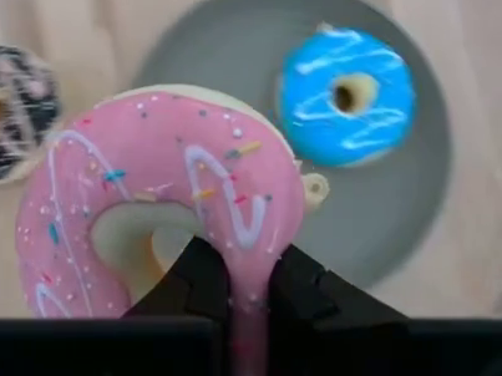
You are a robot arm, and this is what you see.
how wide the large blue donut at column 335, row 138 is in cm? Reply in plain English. The large blue donut at column 335, row 138 is approximately 8.3 centimeters in width.
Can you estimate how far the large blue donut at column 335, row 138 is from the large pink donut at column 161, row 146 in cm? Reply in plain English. In the real scene, the large pink donut at column 161, row 146 and the large blue donut at column 335, row 138 are separated by 17.3 centimeters, point to point.
